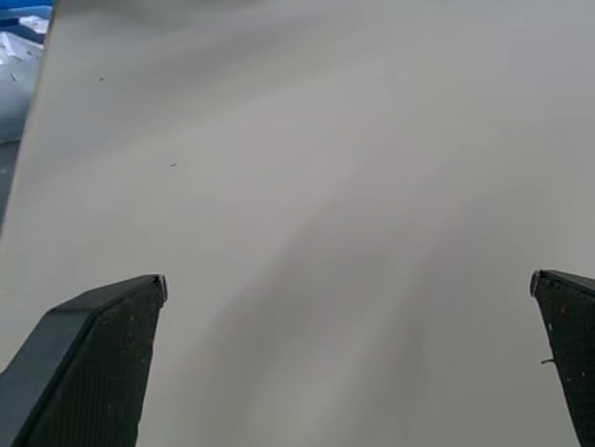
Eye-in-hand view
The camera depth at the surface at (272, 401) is 134 mm.
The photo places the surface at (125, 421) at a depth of 79 mm.
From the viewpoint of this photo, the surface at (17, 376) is 63 mm away.
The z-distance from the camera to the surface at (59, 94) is 256 mm.
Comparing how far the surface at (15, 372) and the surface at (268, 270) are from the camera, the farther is the surface at (268, 270).
